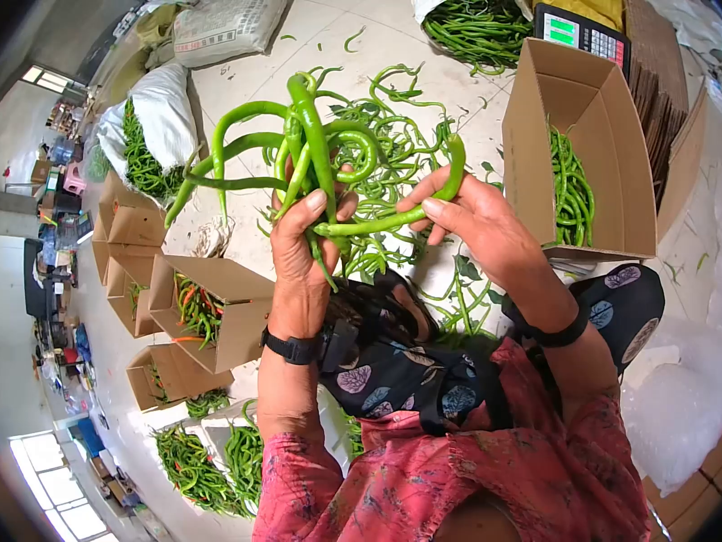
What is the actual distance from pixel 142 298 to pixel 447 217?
94.1 cm

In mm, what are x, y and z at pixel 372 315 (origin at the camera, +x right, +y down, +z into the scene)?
(17, 69, 428)

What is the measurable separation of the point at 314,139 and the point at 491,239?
0.512 feet

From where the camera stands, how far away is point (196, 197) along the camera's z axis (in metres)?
1.043

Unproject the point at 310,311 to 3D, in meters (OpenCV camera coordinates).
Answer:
(-0.056, 0.045, 0.301)

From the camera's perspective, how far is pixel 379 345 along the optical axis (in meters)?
0.411

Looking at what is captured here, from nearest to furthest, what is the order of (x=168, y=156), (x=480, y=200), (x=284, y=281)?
(x=480, y=200) < (x=284, y=281) < (x=168, y=156)

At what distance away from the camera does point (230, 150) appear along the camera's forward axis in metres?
0.203

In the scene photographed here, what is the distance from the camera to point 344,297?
1.346 ft

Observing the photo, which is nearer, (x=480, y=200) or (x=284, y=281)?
(x=480, y=200)

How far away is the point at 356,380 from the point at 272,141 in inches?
13.46

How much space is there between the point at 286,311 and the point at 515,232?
0.236 metres

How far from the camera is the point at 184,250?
1.084m

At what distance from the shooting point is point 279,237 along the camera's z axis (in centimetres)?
23.8

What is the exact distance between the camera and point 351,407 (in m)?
0.433

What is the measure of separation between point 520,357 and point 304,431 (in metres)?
0.371

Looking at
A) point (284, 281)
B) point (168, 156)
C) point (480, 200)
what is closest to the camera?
point (480, 200)

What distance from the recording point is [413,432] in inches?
14.50

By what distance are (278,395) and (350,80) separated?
96.6 centimetres

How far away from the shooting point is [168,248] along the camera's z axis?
111.5 cm

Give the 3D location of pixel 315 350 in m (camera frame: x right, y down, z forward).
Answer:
(-0.055, 0.095, 0.319)
